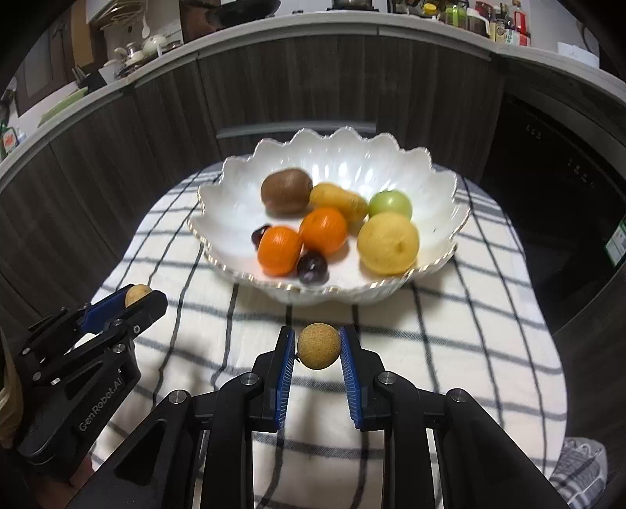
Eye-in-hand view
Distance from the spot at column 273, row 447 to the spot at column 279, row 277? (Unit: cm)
Estimated: 14.8 centimetres.
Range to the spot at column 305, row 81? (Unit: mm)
The camera is 574 millimetres from the spot at column 305, row 81.
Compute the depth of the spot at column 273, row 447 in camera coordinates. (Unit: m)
Looks like 0.139 metres.
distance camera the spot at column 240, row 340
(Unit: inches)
The spot at column 240, row 340 sits about 7.8 inches away.
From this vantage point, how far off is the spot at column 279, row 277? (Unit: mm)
Approximately 223 millimetres.
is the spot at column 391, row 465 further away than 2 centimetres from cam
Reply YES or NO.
YES.
